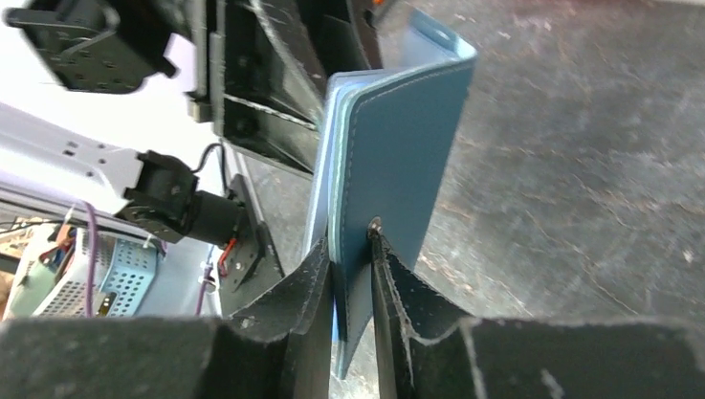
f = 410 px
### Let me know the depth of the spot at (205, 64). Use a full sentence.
The spot at (205, 64) appears at a camera distance of 18.4 centimetres.

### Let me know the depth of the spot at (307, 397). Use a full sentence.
The spot at (307, 397) appears at a camera distance of 7.0 centimetres.

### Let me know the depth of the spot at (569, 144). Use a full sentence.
The spot at (569, 144) appears at a camera distance of 22.4 centimetres.

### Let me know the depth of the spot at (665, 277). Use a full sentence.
The spot at (665, 277) appears at a camera distance of 17.0 centimetres.

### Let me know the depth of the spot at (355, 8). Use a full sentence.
The spot at (355, 8) appears at a camera distance of 18.3 centimetres.

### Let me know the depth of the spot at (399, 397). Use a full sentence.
The spot at (399, 397) appears at a camera distance of 6.2 centimetres.

